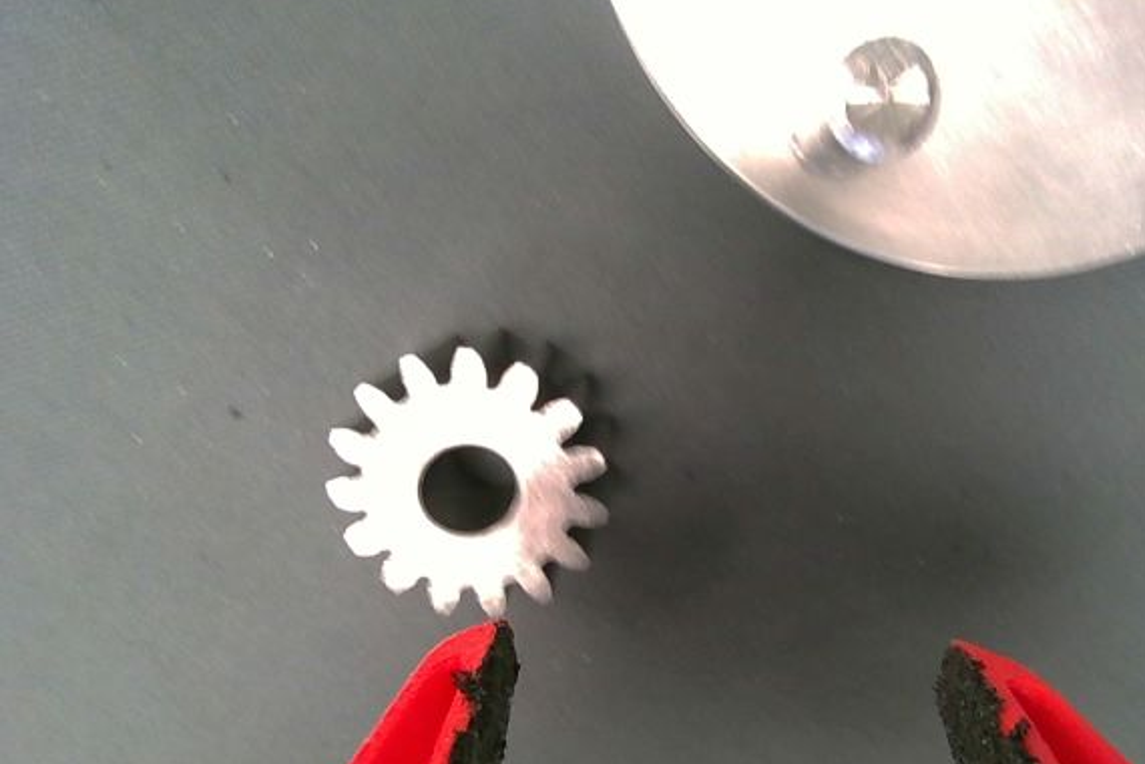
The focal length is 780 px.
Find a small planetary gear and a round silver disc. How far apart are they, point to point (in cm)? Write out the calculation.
Small planetary gear: pixel (456, 415), depth: about 11.5 cm
Round silver disc: pixel (985, 127), depth: about 11.7 cm
Gap in the image plane: about 9.0 cm
Depth gap = 11.7 - 11.5 = 0.2 cm
Distance = sqrt(gap in the image plane^2 + depth gap^2) = sqrt(9.0^2 + 0.2^2) = 9.0 cm
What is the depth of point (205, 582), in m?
0.143
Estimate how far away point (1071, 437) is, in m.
0.139
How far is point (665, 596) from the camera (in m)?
0.146
